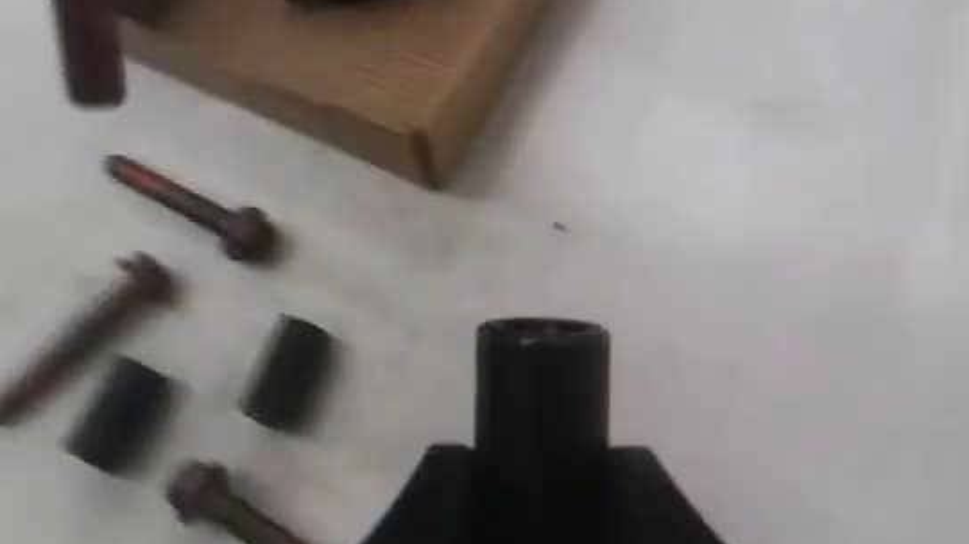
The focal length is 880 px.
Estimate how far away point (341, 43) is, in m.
0.36
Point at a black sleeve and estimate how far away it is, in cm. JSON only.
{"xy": [541, 417], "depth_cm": 10.7}
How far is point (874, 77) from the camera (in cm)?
34.3
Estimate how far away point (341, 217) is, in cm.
32.7
